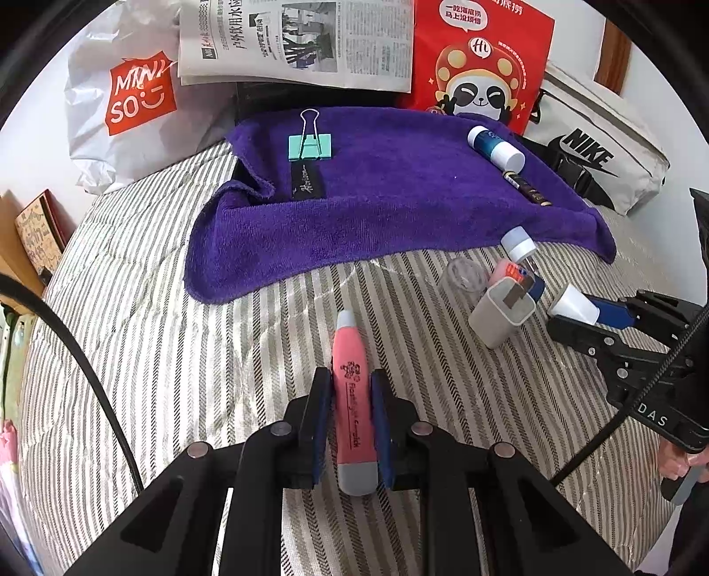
Depth to pixel (x=398, y=232), please.
[a] 16 centimeters
[b] 3 centimeters
[c] 2 centimeters
[d] 7 centimeters
Answer: [a]
Depth to pixel (x=259, y=219), please.
[a] 14 centimeters
[b] 8 centimeters
Answer: [a]
Depth to pixel (x=362, y=274), please.
[a] 4 centimeters
[b] 16 centimeters
[c] 8 centimeters
[d] 33 centimeters
Answer: [b]
Depth to pixel (x=179, y=180), please.
[a] 13 centimeters
[b] 8 centimeters
[c] 41 centimeters
[d] 23 centimeters
Answer: [d]
Depth to pixel (x=521, y=398), please.
[a] 3 centimeters
[b] 12 centimeters
[c] 6 centimeters
Answer: [b]
Depth to pixel (x=331, y=118), please.
[a] 26 centimeters
[b] 46 centimeters
Answer: [a]
How far does the camera sit from pixel (x=150, y=245)?
[a] 10 centimeters
[b] 18 centimeters
[c] 32 centimeters
[d] 57 centimeters
Answer: [b]
distance from pixel (x=150, y=245) to pixel (x=521, y=398)?
[a] 28 centimeters
[b] 13 centimeters
[c] 42 centimeters
[d] 19 centimeters
Answer: [a]
